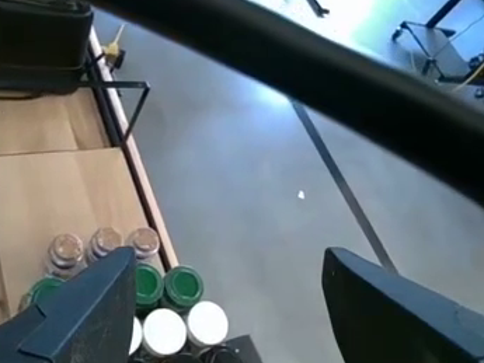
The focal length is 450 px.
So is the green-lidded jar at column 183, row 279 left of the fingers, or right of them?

Left.

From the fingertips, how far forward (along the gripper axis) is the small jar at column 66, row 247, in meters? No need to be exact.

0.35 m.

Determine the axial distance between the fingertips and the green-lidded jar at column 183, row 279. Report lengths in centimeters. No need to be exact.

32 cm.

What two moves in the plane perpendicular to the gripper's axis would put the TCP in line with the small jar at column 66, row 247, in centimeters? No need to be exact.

Left 15 cm, down 18 cm.

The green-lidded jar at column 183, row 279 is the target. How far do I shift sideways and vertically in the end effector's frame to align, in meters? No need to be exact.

Left 0.02 m, down 0.21 m.

